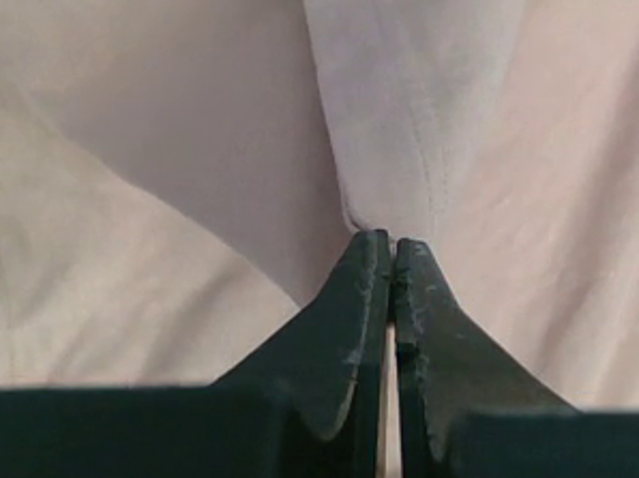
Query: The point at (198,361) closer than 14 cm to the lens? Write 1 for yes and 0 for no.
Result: 0
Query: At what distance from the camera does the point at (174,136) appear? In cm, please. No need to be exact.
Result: 26
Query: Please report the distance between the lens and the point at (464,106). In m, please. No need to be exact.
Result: 0.27
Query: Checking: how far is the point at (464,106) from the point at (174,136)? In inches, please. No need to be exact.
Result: 4
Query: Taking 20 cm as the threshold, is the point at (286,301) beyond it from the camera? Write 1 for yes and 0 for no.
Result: 1
